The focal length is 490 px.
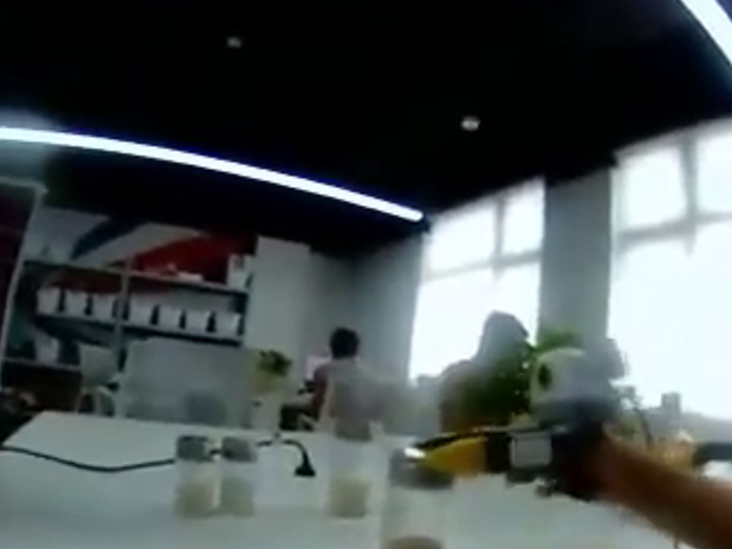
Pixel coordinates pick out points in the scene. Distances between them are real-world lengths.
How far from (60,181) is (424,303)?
4.406 m

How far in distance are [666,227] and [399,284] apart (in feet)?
10.234

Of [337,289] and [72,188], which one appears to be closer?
[72,188]

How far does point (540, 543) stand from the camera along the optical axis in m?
0.475

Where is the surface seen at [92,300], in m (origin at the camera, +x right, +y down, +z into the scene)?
(-2.983, 0.148, 4.605)

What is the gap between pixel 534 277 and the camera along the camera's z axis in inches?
139.04

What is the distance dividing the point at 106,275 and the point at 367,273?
10.274ft

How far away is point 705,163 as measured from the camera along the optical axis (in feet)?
7.701

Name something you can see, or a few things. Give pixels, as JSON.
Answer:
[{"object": "cable", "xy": [97, 465]}]

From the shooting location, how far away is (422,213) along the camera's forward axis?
4.764m

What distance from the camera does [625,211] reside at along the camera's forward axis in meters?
2.859

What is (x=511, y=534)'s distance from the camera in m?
0.511

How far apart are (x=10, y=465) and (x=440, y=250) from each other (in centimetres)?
443.7

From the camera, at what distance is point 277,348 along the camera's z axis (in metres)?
5.383

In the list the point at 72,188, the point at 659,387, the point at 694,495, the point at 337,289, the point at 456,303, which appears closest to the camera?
the point at 694,495

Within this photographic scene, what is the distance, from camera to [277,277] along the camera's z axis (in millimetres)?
5636

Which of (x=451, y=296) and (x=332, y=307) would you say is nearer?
(x=451, y=296)

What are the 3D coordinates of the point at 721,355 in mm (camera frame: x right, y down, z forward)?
(1913, 352, 2034)
